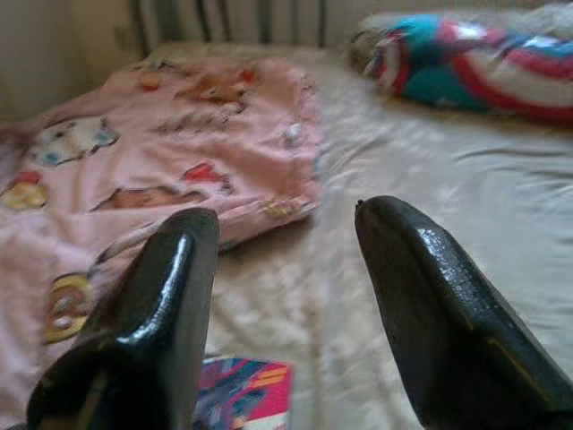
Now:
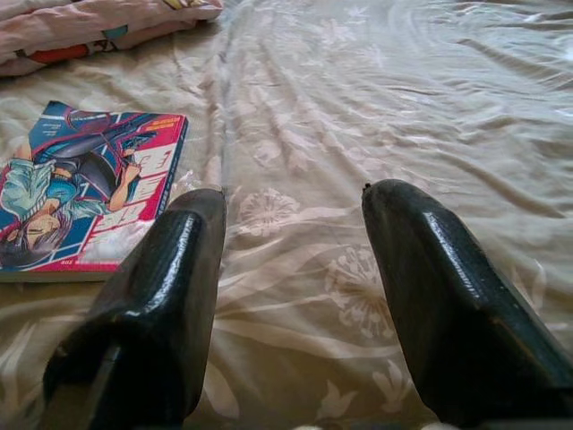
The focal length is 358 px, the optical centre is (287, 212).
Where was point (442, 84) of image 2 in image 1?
[556, 312]
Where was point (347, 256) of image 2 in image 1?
out of view
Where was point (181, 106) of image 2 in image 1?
[285, 342]
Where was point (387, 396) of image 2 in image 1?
out of view
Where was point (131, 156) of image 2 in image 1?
[240, 429]
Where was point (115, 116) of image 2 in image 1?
[222, 362]
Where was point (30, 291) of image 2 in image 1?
out of view
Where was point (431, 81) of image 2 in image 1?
[543, 308]
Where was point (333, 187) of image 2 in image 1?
out of view
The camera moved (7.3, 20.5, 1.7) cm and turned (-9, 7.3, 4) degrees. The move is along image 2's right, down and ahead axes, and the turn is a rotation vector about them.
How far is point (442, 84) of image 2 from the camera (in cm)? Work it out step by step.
Match in image 1: (556, 312)
Lens distortion: small
With the camera's turn undone = (556, 312) rotated by (9, -7.3, -4) degrees = (489, 233)
Disparity in y = 233 - 84 = 149 px
Pixels from centre = 233 - 212 = 21 px
Depth = (focal length × move down - pixels from centre × move ahead) / disparity = (358 × 20.5 - 21 × 1.7) / 149 = (7339 - 35.7) / 149 = 7303.3 / 149 = 49.0 cm
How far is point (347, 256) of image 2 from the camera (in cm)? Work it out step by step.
Match in image 1: out of view, so can't triangulate
Depth by eye ≈ 28.6 cm
